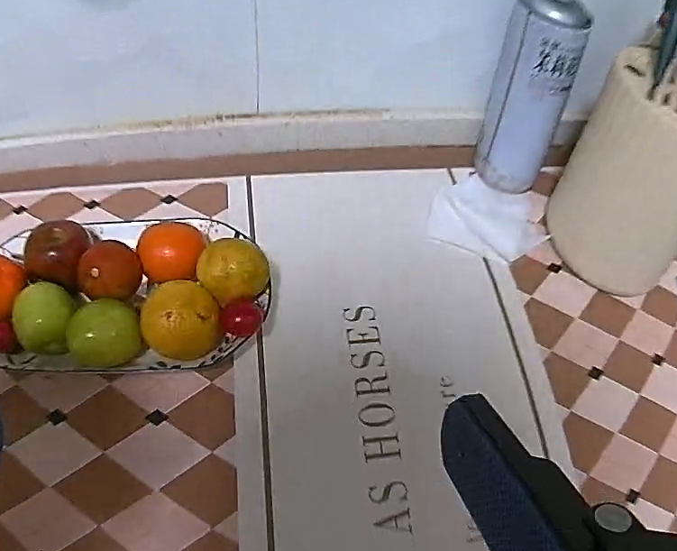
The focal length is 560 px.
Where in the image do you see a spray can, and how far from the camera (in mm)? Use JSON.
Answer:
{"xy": [531, 81], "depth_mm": 504}

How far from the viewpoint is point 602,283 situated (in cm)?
53.0

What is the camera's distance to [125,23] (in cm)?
46.4

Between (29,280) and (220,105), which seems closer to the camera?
(29,280)

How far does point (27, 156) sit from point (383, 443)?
0.48m

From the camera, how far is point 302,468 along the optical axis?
0.41m

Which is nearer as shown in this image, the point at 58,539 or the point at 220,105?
the point at 58,539

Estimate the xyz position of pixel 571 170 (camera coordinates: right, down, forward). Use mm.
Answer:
(244, -102, 534)

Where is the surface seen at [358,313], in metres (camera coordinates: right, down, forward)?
(0.018, 0.034, 0.497)

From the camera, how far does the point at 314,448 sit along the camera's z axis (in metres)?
0.41

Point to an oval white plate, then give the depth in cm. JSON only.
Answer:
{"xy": [44, 362], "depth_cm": 41.2}

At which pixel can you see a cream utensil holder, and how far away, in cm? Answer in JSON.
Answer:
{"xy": [644, 189], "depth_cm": 44.4}

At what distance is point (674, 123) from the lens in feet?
1.27

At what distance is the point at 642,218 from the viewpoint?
46.4cm

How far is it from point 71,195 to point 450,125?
439 mm

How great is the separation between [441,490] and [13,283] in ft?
1.27

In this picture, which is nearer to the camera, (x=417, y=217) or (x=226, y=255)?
(x=226, y=255)

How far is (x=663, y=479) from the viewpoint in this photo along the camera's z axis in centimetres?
41.6

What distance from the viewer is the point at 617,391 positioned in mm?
468

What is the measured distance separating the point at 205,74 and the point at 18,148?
0.23 meters
